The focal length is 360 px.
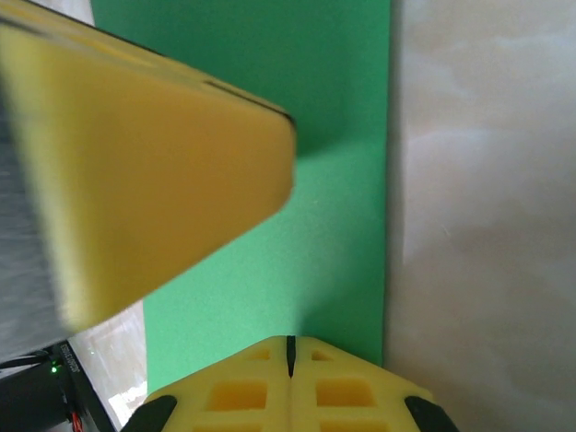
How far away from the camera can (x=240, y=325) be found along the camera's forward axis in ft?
0.36

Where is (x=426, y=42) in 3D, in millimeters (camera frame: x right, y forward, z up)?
(25, 65, 31)

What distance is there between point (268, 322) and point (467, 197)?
0.06 metres

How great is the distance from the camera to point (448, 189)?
67mm

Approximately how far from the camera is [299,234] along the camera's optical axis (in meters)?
0.10

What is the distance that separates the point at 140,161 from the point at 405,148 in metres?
0.05

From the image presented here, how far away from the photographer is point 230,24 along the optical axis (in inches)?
3.31

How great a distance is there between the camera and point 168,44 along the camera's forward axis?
0.10 m

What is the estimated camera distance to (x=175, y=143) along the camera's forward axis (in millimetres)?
43

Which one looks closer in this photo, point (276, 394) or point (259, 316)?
point (276, 394)

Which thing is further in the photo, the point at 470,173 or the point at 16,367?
the point at 16,367

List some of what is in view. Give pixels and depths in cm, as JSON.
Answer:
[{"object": "green paper", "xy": [318, 271], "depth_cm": 9.2}]

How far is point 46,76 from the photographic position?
33 mm

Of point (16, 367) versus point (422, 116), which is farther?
point (16, 367)

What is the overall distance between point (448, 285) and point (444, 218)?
0.52 inches

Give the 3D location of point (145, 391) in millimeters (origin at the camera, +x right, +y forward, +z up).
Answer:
(-86, 217, -106)

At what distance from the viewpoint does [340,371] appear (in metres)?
0.07
